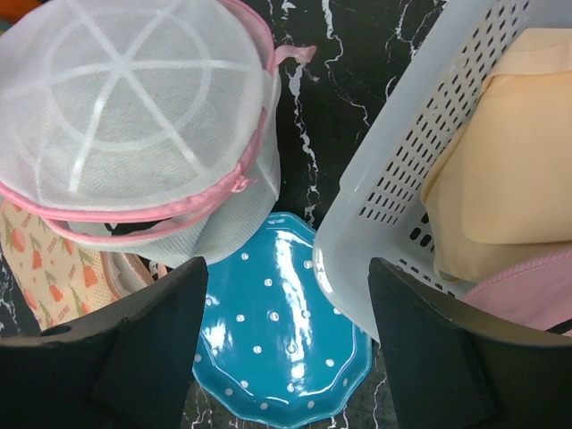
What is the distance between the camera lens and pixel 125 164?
178mm

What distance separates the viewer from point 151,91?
0.18 meters

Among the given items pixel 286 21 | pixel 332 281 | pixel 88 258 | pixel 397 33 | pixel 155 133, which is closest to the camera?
pixel 155 133

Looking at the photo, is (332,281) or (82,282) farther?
(82,282)

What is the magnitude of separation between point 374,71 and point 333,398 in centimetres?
28.0

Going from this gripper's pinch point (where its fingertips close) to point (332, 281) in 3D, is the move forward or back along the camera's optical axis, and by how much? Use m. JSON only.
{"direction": "forward", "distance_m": 0.057}

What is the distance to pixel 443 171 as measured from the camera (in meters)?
0.25

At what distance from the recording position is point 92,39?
18.7 centimetres

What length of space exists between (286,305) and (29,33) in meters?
0.27

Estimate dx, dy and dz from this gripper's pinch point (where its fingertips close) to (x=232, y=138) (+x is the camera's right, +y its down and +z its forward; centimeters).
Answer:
(-2.9, -6.2, 4.1)

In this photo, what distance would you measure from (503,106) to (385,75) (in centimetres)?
9.9

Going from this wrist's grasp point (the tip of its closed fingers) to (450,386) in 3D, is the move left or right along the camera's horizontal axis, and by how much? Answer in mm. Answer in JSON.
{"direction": "right", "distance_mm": 36}

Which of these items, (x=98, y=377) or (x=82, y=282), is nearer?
(x=98, y=377)

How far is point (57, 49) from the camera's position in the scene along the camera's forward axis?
0.618ft

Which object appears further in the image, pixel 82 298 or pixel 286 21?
pixel 82 298

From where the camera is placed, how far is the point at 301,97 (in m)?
0.32

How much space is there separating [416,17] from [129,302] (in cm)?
29.9

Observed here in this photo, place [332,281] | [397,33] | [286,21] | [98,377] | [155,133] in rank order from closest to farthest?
1. [98,377]
2. [155,133]
3. [332,281]
4. [397,33]
5. [286,21]

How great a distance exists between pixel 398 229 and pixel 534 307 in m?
0.11

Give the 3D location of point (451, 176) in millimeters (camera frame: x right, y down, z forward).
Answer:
(115, -30, 247)

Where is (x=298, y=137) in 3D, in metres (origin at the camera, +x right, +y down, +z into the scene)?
(0.009, -0.074, 0.319)

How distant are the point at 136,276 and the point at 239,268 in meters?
0.12

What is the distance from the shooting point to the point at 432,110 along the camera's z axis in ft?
0.66

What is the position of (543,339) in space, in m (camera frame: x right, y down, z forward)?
(0.046, 0.022, 0.063)

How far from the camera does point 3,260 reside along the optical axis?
0.48m

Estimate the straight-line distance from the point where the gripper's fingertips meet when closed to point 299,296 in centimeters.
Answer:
17.5

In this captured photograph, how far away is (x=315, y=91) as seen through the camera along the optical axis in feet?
1.02
